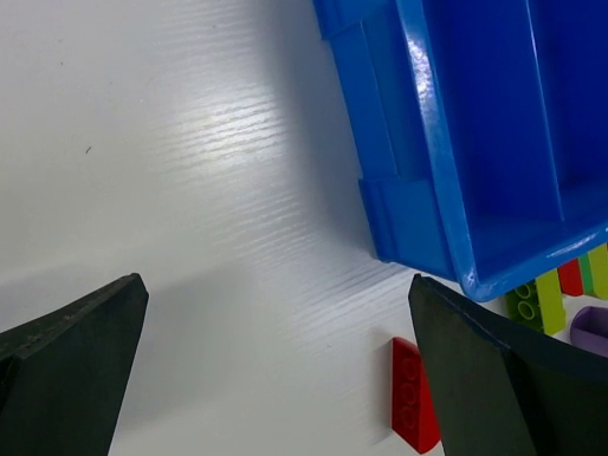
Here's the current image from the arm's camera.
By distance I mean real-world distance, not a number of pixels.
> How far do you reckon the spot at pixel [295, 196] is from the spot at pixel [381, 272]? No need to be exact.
3 in.
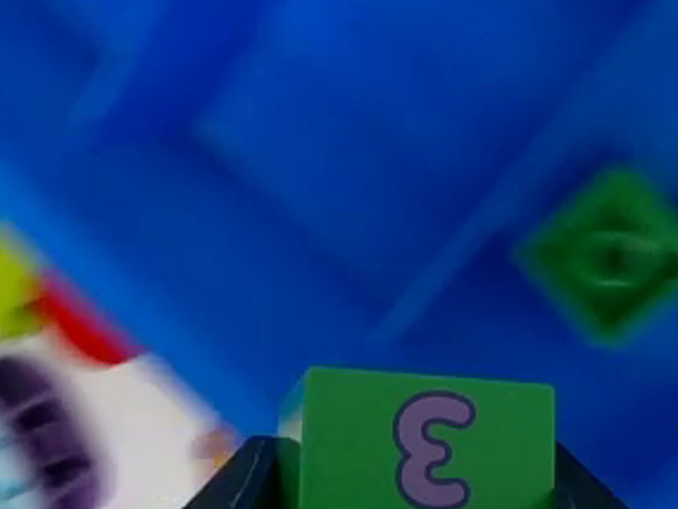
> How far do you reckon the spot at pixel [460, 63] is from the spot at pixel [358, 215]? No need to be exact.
2 in.
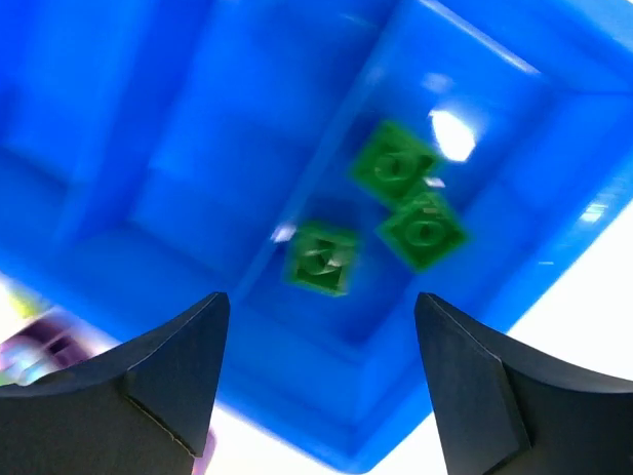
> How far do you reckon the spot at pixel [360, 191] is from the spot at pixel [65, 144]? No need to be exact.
7 in.
